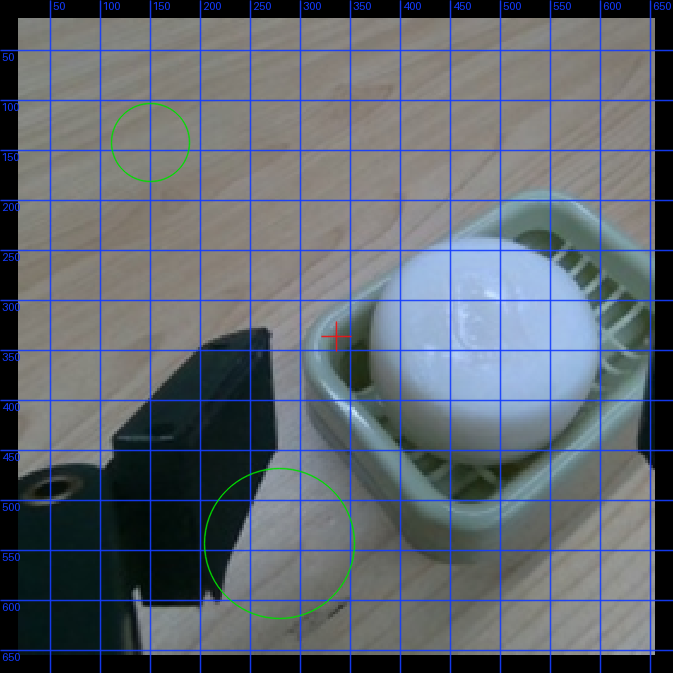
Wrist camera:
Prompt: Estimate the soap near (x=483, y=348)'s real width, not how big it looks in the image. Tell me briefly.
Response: Close to 6.3 cm.

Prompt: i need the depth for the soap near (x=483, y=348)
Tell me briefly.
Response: Around 15.4 cm.

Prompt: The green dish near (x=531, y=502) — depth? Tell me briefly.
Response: 15.5 cm from the camera.

